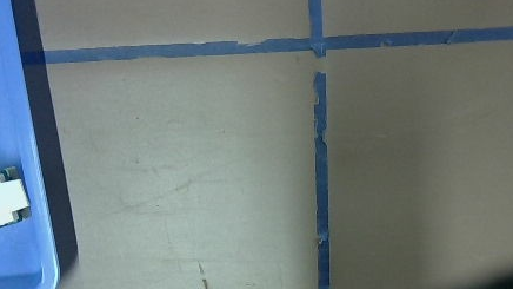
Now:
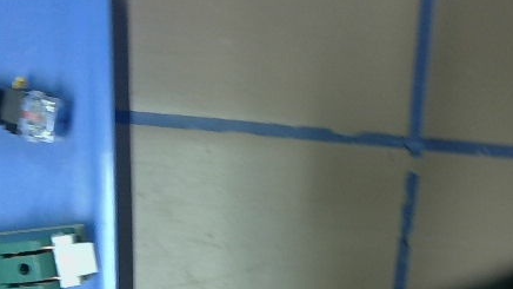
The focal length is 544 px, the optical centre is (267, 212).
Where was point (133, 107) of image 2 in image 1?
[45, 47]
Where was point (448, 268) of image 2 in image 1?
[368, 162]
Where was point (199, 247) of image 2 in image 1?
[128, 173]
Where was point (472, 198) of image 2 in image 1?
[380, 91]
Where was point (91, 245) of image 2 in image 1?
[19, 182]
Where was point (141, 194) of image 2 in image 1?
[65, 129]
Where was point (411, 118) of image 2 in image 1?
[310, 20]
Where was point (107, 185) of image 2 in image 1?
[27, 122]
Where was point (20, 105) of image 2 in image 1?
out of view
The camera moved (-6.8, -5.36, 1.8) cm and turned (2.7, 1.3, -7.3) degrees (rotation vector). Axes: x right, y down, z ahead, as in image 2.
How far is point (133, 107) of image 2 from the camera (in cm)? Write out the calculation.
Same point in image 1: (45, 47)
Lens distortion: small
Corrected for the turn = (45, 47) rotated by (-2.7, -1.3, 7.3) degrees = (55, 46)
Parallax in x = 55 − 133 = -78 px
Pixels from centre = 55 − 267 = -212 px
Depth = (focal length × move right − pixels from centre × move ahead) / parallax = (544 × (-6.8) − (-212) × 1.8) / (-78) = (-3699.2 − (-381.6)) / (-78) = -3317.6 / (-78) = 42.5 cm
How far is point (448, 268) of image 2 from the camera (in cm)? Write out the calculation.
Same point in image 1: (368, 162)
Lens distortion: small
Corrected for the turn = (368, 162) rotated by (-2.7, -1.3, 7.3) degrees = (359, 200)
Parallax in x = 359 − 448 = -89 px
Pixels from centre = 359 − 267 = 92 px
Depth = (focal length × move right − pixels from centre × move ahead) / parallax = (544 × (-6.8) − 92 × 1.8) / (-89) = (-3699.2 − 165.6) / (-89) = -3864.8 / (-89) = 43.4 cm
